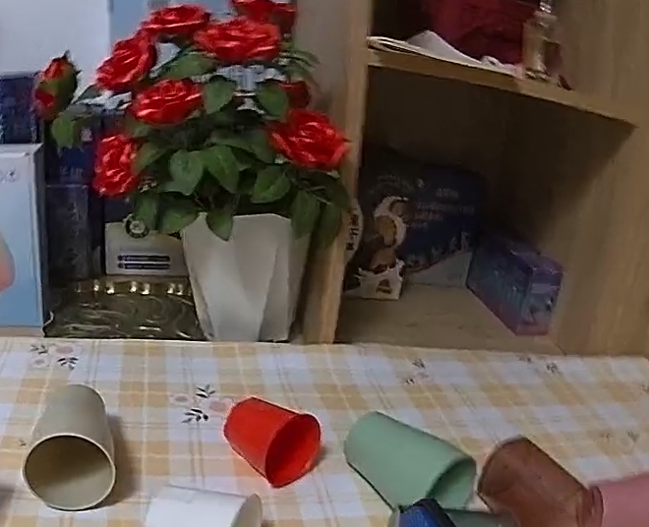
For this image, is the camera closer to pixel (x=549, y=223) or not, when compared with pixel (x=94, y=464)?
No.
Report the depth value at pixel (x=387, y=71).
100.0 cm.
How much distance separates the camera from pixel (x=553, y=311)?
93.7 cm.
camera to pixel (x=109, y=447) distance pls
41.6 cm.
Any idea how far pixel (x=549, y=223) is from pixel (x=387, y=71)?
36.3 cm.
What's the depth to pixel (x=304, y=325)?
78.4 cm.
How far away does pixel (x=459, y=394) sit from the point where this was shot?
68.9 cm.
